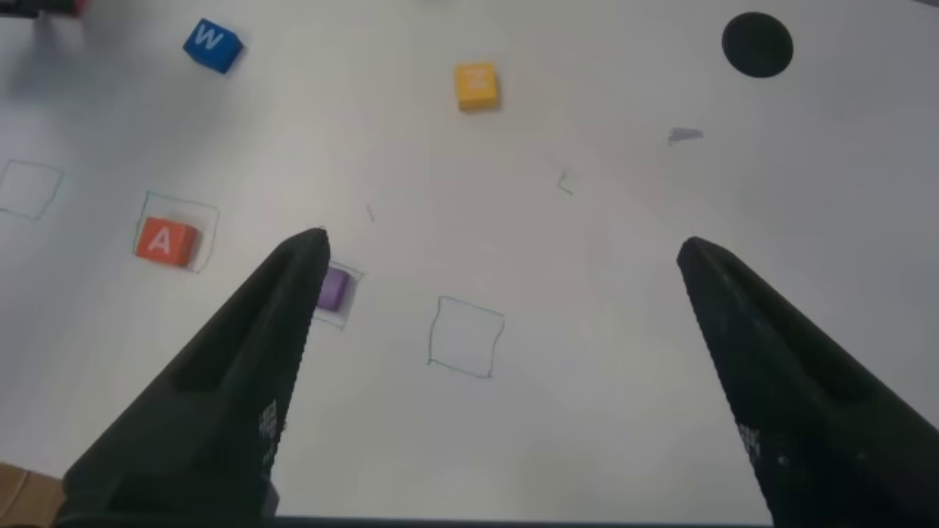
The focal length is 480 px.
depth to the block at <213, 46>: 0.356 meters
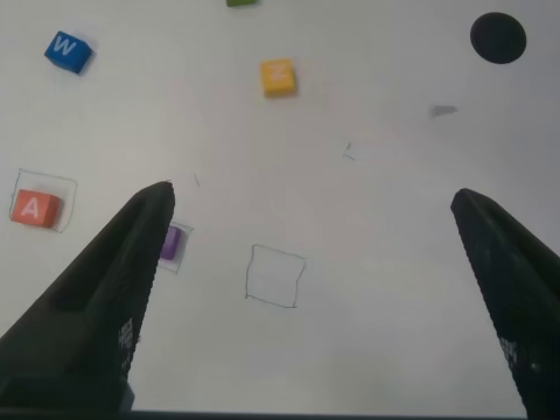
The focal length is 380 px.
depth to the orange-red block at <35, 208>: 0.335 meters
